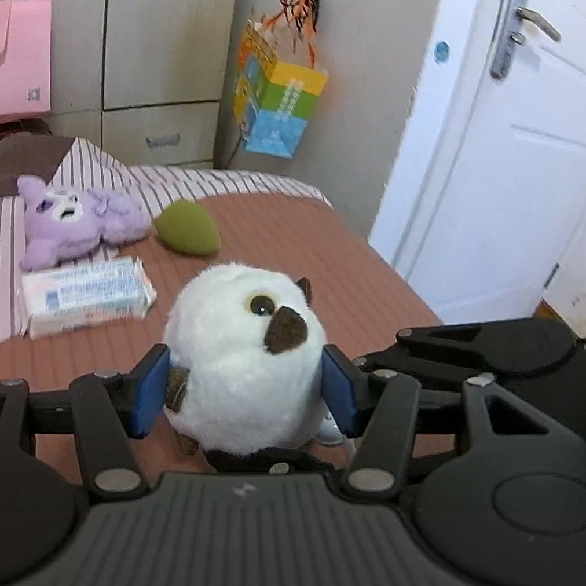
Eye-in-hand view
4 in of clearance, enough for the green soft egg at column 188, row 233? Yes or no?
Yes.
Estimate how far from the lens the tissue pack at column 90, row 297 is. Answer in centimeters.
25.5 cm.
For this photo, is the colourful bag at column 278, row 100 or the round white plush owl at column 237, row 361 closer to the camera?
The round white plush owl.
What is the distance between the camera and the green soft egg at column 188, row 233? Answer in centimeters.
32.7 cm.
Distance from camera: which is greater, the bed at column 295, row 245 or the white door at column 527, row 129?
The white door.
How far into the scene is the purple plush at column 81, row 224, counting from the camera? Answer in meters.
0.298 m.
